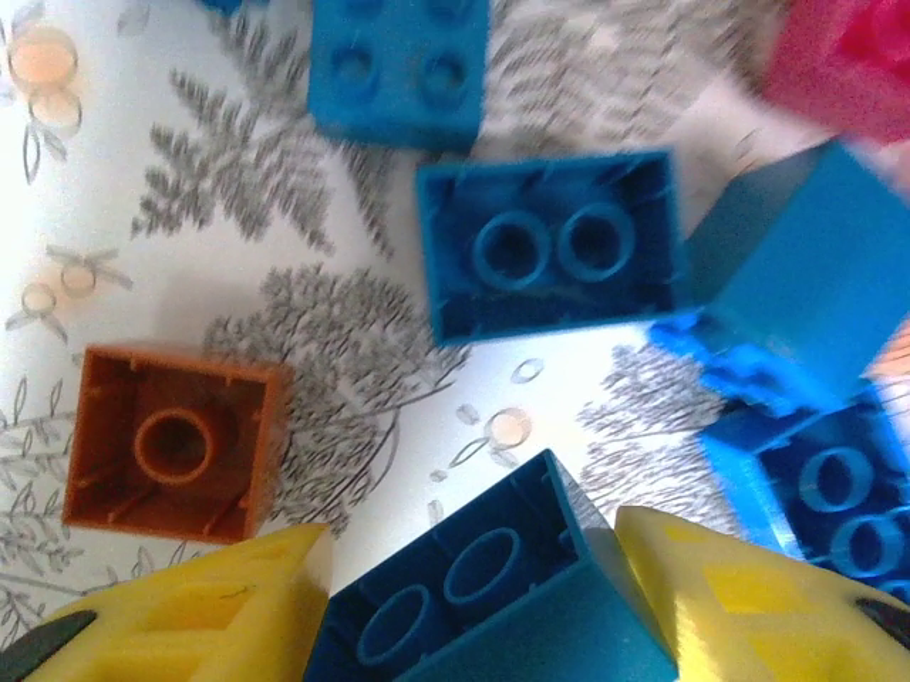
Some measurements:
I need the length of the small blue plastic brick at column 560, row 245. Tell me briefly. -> Around 4.6 centimetres, longest side.
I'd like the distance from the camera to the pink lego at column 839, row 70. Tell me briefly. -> Close to 10.4 centimetres.
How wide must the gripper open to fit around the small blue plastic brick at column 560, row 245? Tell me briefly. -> Looks like 3.0 centimetres.
